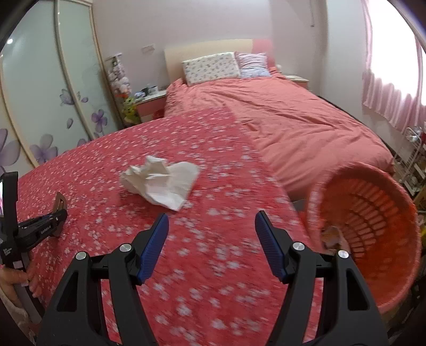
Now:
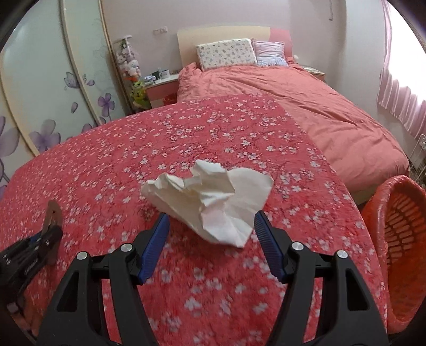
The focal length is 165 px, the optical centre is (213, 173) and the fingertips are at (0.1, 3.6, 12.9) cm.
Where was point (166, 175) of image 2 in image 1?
[131, 166]
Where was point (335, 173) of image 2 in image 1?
[264, 162]
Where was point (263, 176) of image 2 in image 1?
[196, 166]
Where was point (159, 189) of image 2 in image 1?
[128, 175]
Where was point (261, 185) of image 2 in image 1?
[192, 171]
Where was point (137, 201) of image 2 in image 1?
[118, 188]
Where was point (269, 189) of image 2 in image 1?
[197, 173]
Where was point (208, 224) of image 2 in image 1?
[151, 192]
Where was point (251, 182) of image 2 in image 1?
[186, 170]
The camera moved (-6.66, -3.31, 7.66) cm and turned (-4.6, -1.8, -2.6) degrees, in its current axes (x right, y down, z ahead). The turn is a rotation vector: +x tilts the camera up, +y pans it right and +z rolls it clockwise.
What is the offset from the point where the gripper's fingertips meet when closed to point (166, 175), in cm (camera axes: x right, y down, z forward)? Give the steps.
In image 1: (131, 166)
Lens distortion: too large to triangulate
Depth by eye ~ 13.6 cm
Right of the camera = (x - centre x) * depth / focal length = (166 - 213) * 13.6 / 165 = -3.9 cm
Down from the camera = (y - centre y) * depth / focal length = (175 - 173) * 13.6 / 165 = 0.2 cm
From the fingertips = (right, down, depth) - fingertips = (-3.9, 0.2, 13.6) - (0.1, 3.6, 12.9) = (-4.0, -3.4, 0.7) cm
Would the fingertips close on that exact spot? no
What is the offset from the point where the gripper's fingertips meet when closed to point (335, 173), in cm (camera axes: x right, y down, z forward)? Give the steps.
In image 1: (264, 162)
Lens distortion: too large to triangulate
Depth by eye ~ 16.9 cm
Right of the camera ~ 15.7 cm
Down from the camera ~ 0.0 cm
From the fingertips = (right, down, depth) - fingertips = (15.7, 0.0, 16.9) - (0.1, 3.6, 12.9) = (15.6, -3.6, 4.0) cm
Would the fingertips close on that exact spot? no
